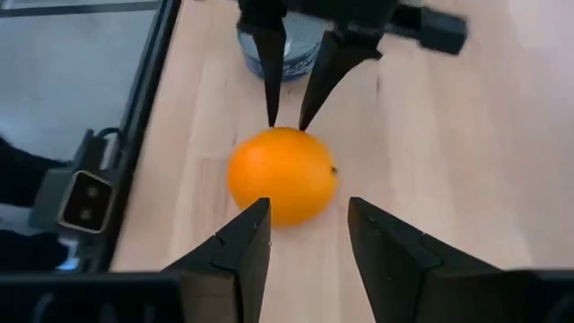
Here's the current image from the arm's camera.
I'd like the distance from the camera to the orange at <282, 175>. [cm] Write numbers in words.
nineteen centimetres

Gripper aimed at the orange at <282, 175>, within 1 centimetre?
no

